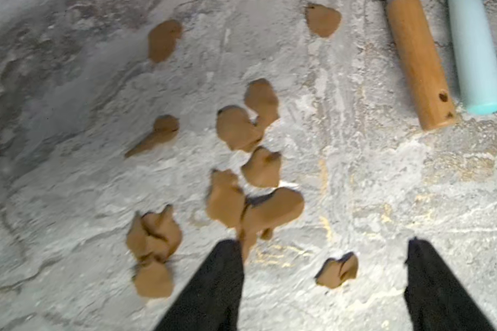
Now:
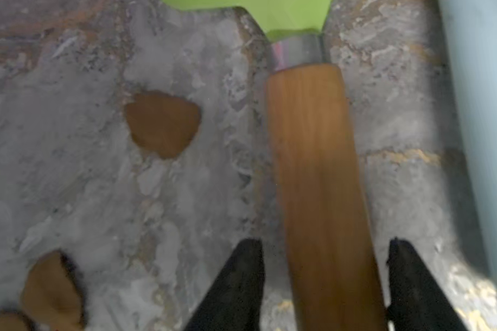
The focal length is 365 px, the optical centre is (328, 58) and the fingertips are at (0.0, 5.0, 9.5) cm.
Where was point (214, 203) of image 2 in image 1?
[345, 60]
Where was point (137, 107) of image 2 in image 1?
[312, 11]
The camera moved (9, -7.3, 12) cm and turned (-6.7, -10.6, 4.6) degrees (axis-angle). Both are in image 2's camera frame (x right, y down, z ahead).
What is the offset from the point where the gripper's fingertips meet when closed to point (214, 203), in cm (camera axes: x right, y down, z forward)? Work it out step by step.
Same point in image 1: (345, 60)
Lens distortion: small
Corrected for the turn = (345, 60) rotated by (6.7, 10.6, -4.6) degrees = (413, 12)
Shift in x = 413 - 214 = 199 px
Pixels from centre = 413 - 328 = 85 px
Depth = (focal length × move right - pixels from centre × move ahead) / shift = (365 × 9 - 85 × 12) / 199 = (3285 - 1020) / 199 = 2265 / 199 = 11.4 cm
Right of the camera ≈ -3.6 cm
Down from the camera ≈ 4.3 cm
Offset = (right, down, depth) - fingertips = (-3.6, 4.3, 11.4) - (0.0, 5.0, 9.5) = (-3.6, -0.7, 1.9) cm
Between the fingers? no
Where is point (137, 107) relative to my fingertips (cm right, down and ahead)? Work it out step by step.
Same point in image 1: (312, 11)
Lens distortion: small
Corrected for the turn = (312, 11) rotated by (6.7, 10.6, -4.6) degrees = (375, -35)
Shift in x = 375 - 137 = 238 px
Pixels from centre = 375 - 328 = 47 px
Depth = (focal length × move right - pixels from centre × move ahead) / shift = (365 × 9 - 47 × 12) / 238 = (3285 - 564) / 238 = 2721 / 238 = 11.4 cm
Right of the camera = (x - centre x) × depth / focal length = (137 - 328) × 11.4 / 365 = -6.0 cm
Down from the camera = (y - centre y) × depth / focal length = (107 - 58) × 11.4 / 365 = 1.5 cm
Offset = (right, down, depth) - fingertips = (-6.0, 1.5, 11.4) - (0.0, 5.0, 9.5) = (-6.0, -3.5, 1.9) cm
Between the fingers? no
